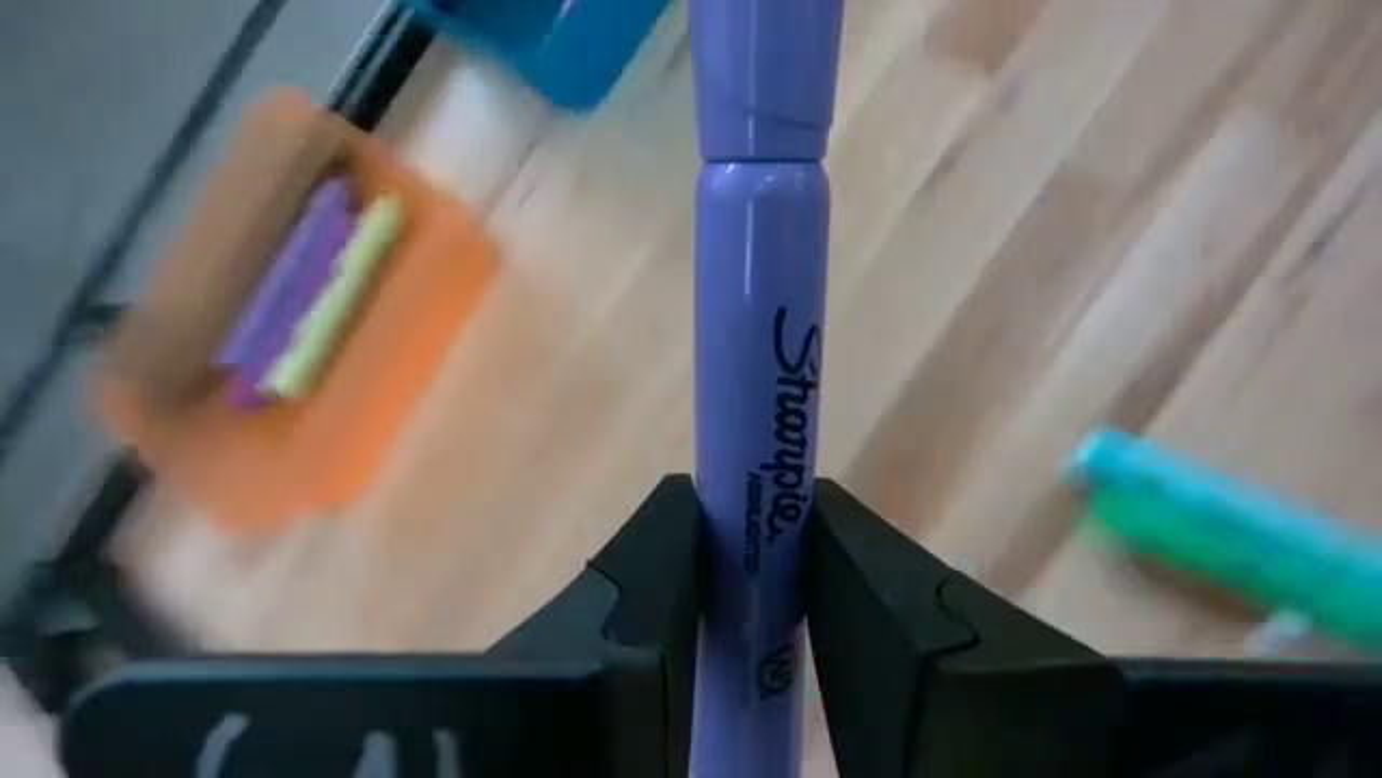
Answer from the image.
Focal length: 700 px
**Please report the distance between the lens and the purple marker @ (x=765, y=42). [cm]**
approx. 7.6 cm

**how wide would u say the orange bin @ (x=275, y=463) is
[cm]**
approx. 13.6 cm

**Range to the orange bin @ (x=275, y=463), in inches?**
approx. 15.0 in

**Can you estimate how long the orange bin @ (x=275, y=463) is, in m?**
approx. 0.195 m

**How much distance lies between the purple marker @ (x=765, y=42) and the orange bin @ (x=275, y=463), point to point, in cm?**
approx. 39.3 cm

